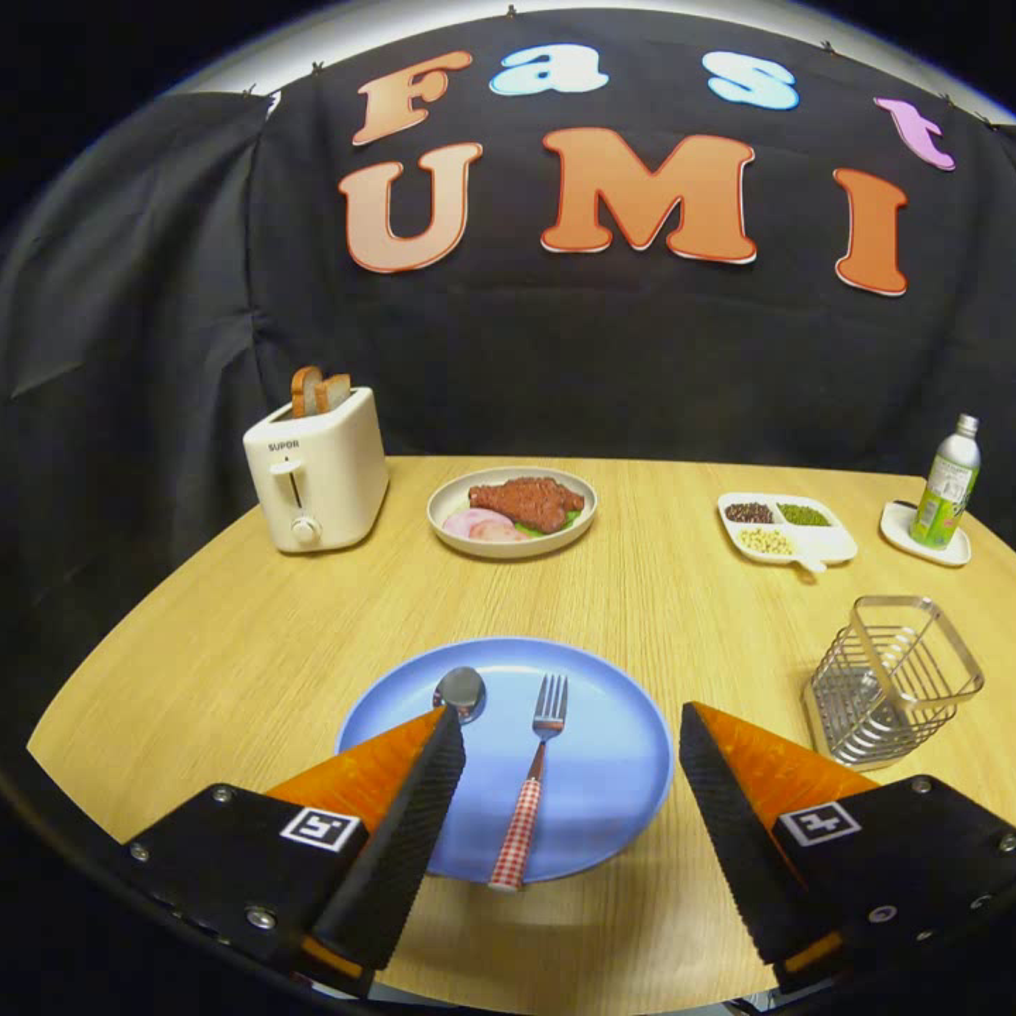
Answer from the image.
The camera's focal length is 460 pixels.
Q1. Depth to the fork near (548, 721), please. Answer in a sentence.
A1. The image puts the fork near (548, 721) at a depth of 27.9 cm.

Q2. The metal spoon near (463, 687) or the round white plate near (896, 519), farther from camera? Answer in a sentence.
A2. Comparing the round white plate near (896, 519) and the metal spoon near (463, 687), the more distant object is the round white plate.

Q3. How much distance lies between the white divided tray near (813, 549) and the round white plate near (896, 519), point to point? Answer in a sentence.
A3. As the crow flies, the white divided tray near (813, 549) to the round white plate near (896, 519) is 18.9 cm.

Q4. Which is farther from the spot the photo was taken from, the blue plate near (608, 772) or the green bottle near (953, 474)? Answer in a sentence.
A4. Of the blue plate near (608, 772) and the green bottle near (953, 474), the one farther from the camera is the green bottle.

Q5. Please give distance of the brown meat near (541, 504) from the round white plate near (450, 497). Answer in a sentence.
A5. Going straight from the brown meat near (541, 504) to the round white plate near (450, 497) covers 12.3 cm.

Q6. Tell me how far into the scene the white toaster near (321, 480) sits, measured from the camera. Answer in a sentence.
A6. Along the camera's viewing axis, the white toaster near (321, 480) is 42.8 cm out.

